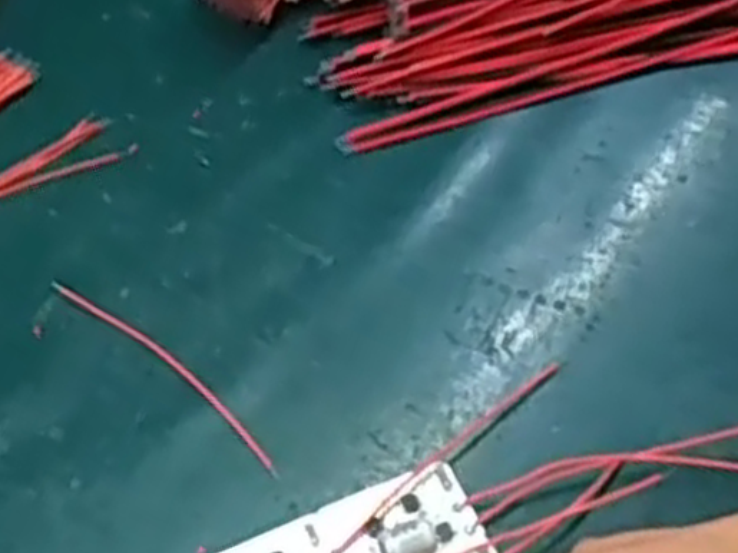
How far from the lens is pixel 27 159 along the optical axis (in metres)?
0.393

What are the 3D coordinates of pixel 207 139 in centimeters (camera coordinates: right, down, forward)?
(-5.7, -4.9, 40.6)

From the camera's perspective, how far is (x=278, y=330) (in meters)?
0.359

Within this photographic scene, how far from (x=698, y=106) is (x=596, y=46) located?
0.045 meters

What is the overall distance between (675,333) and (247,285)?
0.445 feet

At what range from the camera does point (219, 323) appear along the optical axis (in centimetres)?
35.9

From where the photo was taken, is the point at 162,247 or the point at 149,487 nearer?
the point at 149,487

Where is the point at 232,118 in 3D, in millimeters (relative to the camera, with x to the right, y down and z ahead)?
(-49, -57, 412)

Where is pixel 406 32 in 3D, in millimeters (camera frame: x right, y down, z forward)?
(14, -90, 421)

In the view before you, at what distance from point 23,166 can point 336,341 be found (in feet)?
0.417

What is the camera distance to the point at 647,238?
0.380 metres

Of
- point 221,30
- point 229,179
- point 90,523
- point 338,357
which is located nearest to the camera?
point 90,523

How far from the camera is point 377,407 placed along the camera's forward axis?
0.344 metres

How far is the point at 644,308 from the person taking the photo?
0.365 m

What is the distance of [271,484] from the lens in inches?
12.88

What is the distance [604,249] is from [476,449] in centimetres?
8.6

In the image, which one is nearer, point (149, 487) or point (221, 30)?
point (149, 487)

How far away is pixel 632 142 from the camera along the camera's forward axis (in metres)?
0.406

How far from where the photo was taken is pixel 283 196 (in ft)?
1.282

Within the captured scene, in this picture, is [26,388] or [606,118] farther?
[606,118]

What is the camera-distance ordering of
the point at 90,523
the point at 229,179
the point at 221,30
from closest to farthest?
1. the point at 90,523
2. the point at 229,179
3. the point at 221,30

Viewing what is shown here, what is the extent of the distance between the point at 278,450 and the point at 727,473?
127mm

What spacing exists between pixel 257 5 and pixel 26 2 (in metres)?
0.094
